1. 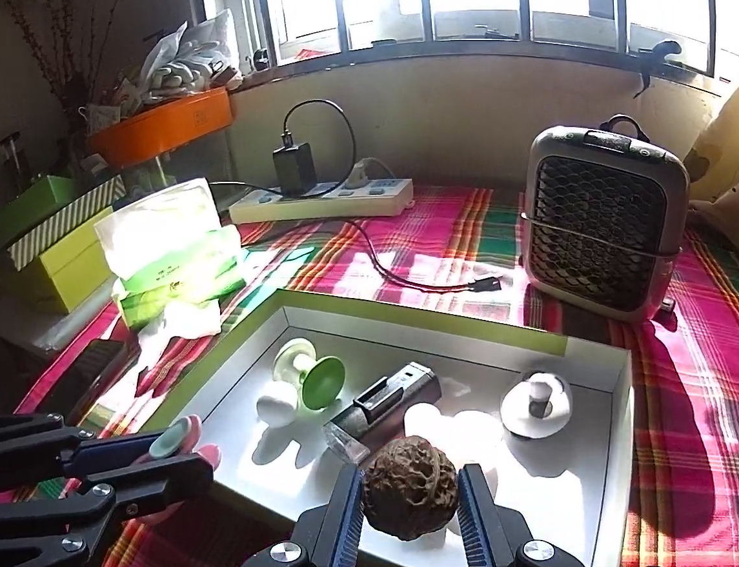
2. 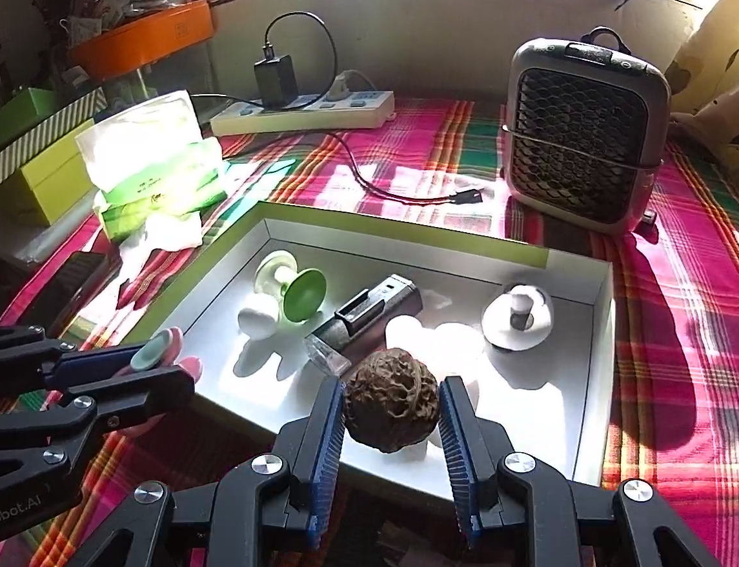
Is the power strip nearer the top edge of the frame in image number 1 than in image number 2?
no
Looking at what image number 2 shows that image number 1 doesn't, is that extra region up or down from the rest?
down
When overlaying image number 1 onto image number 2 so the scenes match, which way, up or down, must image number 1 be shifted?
up
